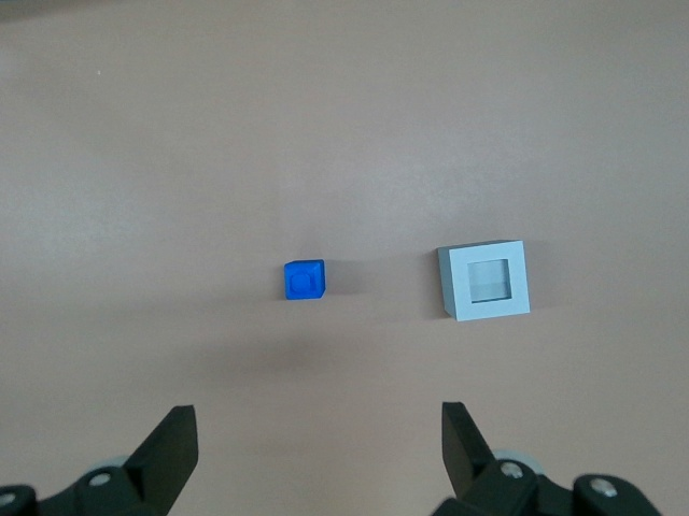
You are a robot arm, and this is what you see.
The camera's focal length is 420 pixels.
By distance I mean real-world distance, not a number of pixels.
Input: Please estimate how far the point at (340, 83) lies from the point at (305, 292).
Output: 29.4 cm.
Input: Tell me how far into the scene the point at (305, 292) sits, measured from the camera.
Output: 52.3 cm.
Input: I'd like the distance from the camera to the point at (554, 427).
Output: 59.7 cm.
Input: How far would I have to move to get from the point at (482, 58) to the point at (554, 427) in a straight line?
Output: 53.4 cm.
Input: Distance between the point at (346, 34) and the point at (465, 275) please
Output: 36.6 cm.
